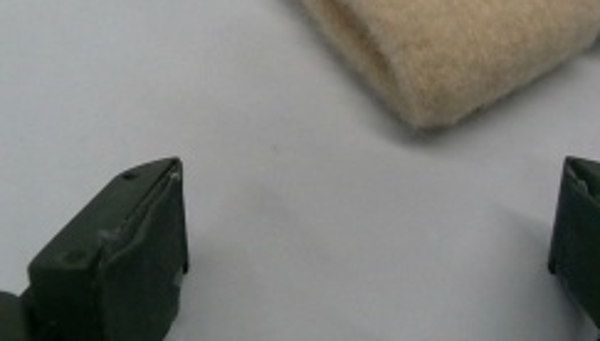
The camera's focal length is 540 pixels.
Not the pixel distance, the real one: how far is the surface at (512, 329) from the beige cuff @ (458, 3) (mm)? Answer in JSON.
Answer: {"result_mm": 67}
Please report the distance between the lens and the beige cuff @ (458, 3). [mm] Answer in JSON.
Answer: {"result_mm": 113}
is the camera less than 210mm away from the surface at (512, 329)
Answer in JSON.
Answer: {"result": true}
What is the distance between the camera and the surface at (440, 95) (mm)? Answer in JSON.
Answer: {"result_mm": 110}
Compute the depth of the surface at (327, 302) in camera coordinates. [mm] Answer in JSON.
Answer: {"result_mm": 103}
